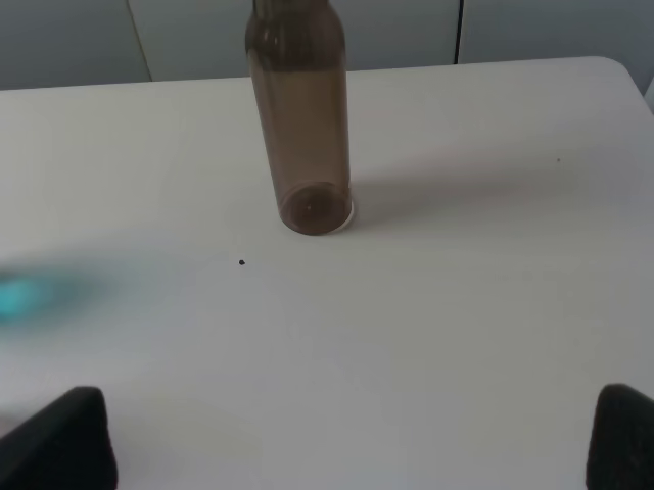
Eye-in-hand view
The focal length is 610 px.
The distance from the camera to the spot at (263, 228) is 0.505m.
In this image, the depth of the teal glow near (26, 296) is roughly 0.478m.
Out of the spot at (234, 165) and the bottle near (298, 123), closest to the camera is the bottle near (298, 123).
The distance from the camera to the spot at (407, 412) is 0.387m.
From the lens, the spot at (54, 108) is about 0.644m away.
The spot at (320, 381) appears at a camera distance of 0.407m.
